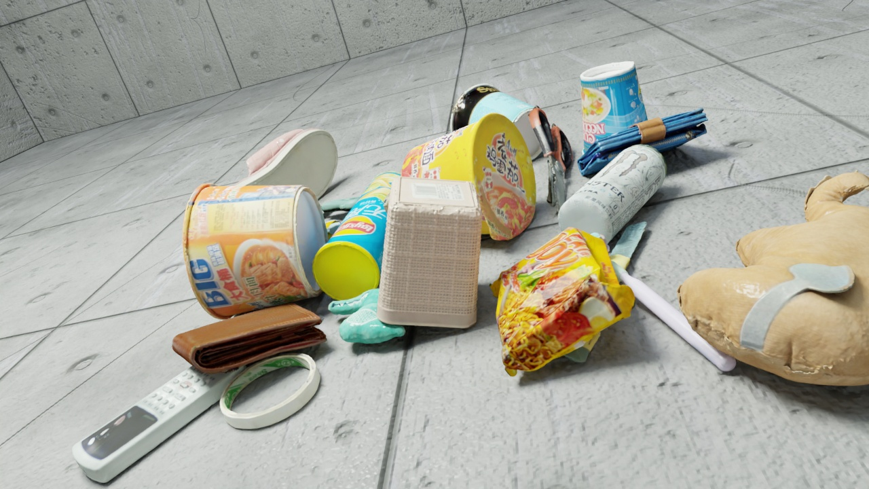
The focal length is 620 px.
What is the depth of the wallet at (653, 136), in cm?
75.1
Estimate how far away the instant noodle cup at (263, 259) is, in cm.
67.6
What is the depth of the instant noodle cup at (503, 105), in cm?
91.9
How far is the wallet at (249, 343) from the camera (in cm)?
58.7
